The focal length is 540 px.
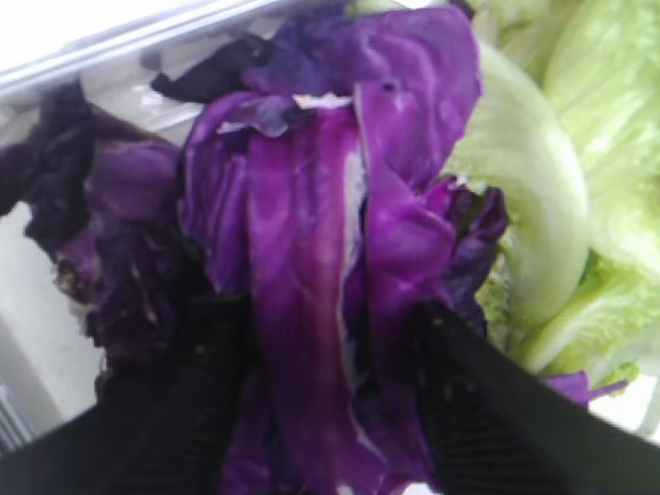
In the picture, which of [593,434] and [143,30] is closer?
[593,434]

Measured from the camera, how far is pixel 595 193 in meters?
0.118

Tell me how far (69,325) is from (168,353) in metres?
0.057

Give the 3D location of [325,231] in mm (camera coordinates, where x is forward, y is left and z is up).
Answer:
(103, 1, 3)

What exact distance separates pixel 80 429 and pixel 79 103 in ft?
0.168

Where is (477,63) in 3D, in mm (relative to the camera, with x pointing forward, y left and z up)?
(111, -31, 38)

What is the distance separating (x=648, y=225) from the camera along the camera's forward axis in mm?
124

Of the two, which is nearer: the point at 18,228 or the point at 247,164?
the point at 247,164

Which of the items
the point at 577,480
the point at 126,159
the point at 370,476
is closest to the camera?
the point at 577,480

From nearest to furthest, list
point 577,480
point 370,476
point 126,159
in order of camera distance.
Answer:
point 577,480
point 126,159
point 370,476

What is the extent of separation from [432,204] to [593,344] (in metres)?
0.057

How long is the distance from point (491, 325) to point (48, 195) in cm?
10.7

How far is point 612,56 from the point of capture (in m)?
0.103

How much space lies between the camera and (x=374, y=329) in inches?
4.52

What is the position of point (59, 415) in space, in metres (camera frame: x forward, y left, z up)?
(0.144, 0.071, -0.044)

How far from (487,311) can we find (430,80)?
0.062 meters

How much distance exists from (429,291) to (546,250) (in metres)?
0.030

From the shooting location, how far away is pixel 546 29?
118mm

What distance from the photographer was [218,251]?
109mm

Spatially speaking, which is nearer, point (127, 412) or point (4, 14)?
point (127, 412)

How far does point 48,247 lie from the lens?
0.106 metres

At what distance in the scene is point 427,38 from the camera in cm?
10.8

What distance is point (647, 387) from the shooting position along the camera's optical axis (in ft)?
0.610
